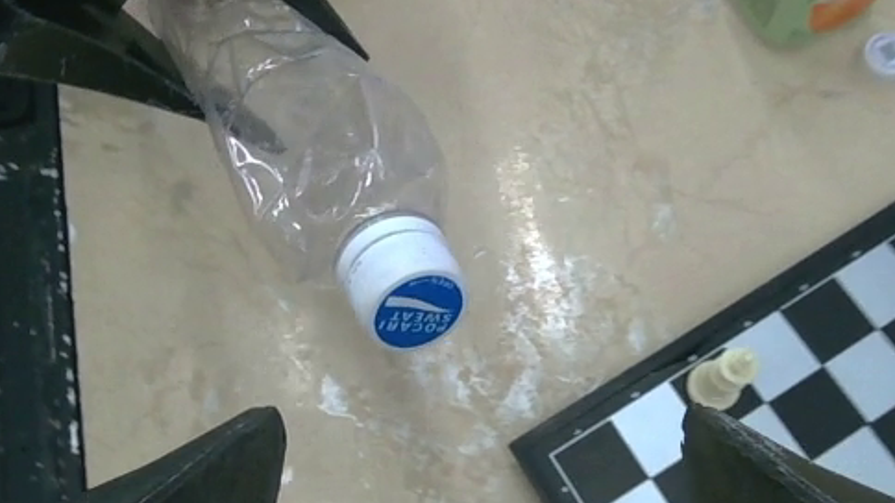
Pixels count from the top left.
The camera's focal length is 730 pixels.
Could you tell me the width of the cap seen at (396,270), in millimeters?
roughly 28 millimeters
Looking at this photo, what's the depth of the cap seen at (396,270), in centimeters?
17.9 centimeters.
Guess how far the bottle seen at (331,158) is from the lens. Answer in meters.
It's roughly 0.203 meters from the lens.
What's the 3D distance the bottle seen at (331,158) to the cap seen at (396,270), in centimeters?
Approximately 4.6 centimeters.
